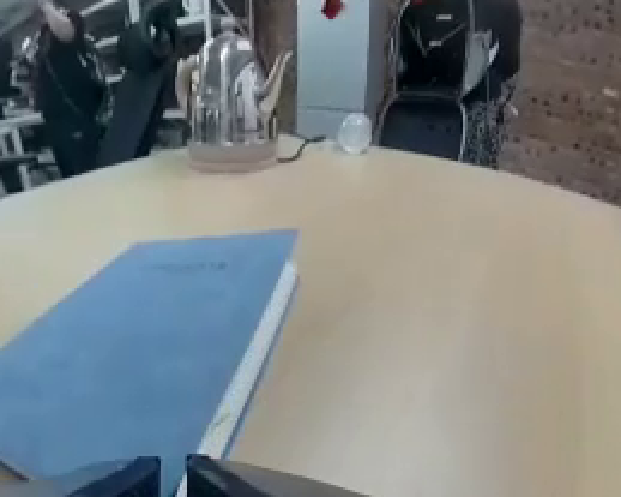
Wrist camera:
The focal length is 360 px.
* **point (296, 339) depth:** 0.215m
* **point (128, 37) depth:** 0.769m
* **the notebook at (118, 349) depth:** 0.153m
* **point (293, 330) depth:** 0.224m
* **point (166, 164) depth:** 0.605m
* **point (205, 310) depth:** 0.193m
